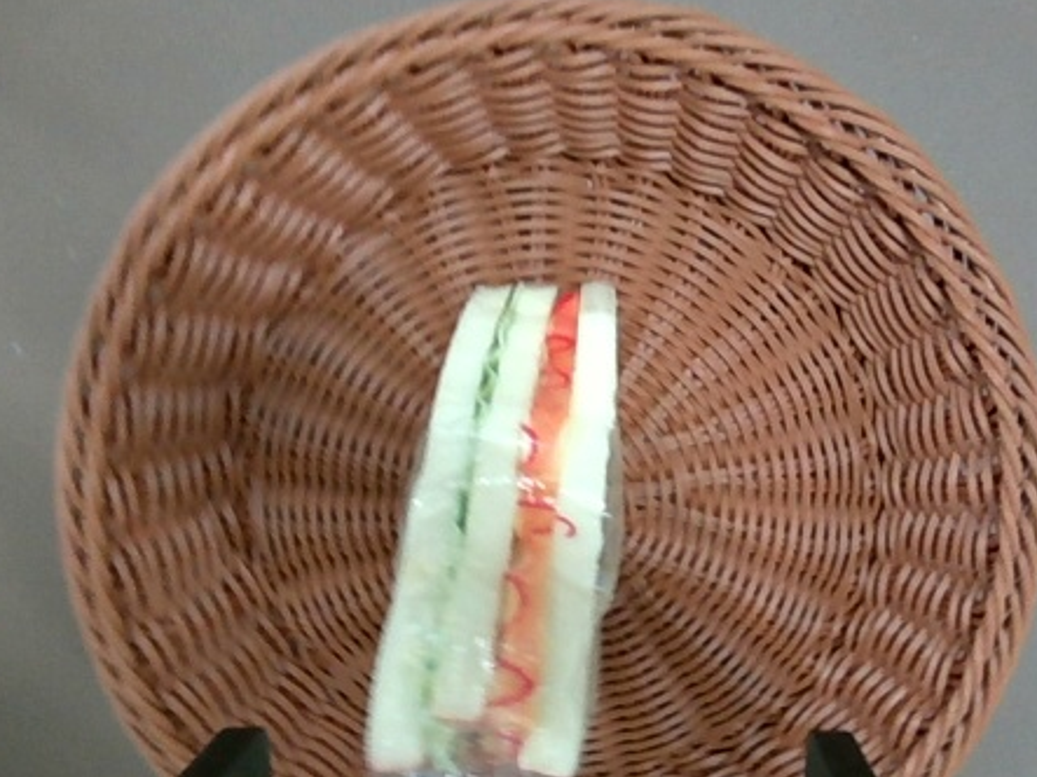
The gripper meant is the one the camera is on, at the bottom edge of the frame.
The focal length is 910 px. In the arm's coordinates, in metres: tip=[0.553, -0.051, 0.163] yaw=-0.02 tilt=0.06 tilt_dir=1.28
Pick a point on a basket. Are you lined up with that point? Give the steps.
Basket: at (794, 347)
Spot straight below the gripper: (556, 654)
Error right in the image: about 0.077 m
Error up in the image: about 0.072 m
Image right, in the arm's axes = (cos(yaw), sin(yaw)) = (cos(-0.02), sin(-0.02)) = (1.000, -0.020)
Image up, in the arm's axes = (-sin(yaw), cos(yaw)) = (0.020, 1.000)
Move = error right * image right + error up * image up = 0.077 * (1.000, -0.020) + 0.072 * (0.020, 1.000) = (0.078, 0.070) m
Target = tip + move = (0.553, -0.051) + (0.078, 0.070) = (0.631, 0.019) m
Distance to move = sqrt(0.078^2 + 0.070^2) = 0.105 m
Lined up (within 0.02 m)? 0.105 >= 0.02, so no
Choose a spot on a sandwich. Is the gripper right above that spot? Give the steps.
Sandwich: at (504, 560)
Spot straight below the gripper: (556, 654)
Error right in the image: about -0.012 m
Error up in the image: about 0.020 m
Image right, in the arm's axes = (cos(yaw), sin(yaw)) = (cos(-0.02), sin(-0.02)) = (1.000, -0.020)
Image up, in the arm's axes = (-sin(yaw), cos(yaw)) = (0.020, 1.000)
Move = error right * image right + error up * image up = -0.012 * (1.000, -0.020) + 0.020 * (0.020, 1.000) = (-0.012, 0.020) m
Target = tip + move = (0.553, -0.051) + (-0.012, 0.020) = (0.541, -0.031) m
Distance to move = sqrt((-0.012)^2 + 0.020^2) = 0.023 m
Lined up (within 0.02 m)? 0.023 >= 0.02, so no
